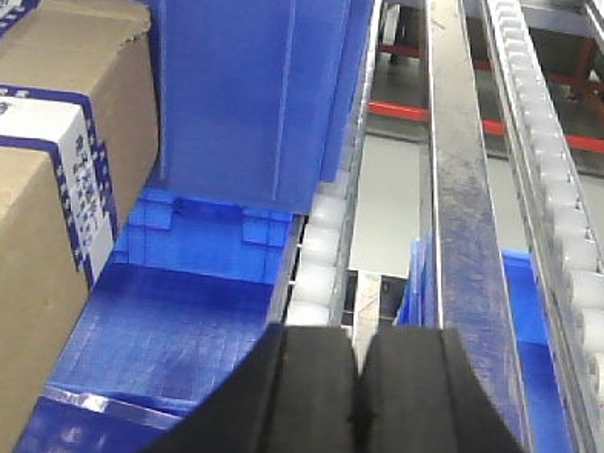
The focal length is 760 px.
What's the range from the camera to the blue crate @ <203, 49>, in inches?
Around 15.5 inches.
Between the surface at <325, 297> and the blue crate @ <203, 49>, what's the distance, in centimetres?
approx 16.8 centimetres
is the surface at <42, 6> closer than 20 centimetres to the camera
no
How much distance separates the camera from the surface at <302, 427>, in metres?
0.093 metres.
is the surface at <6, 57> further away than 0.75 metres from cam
no
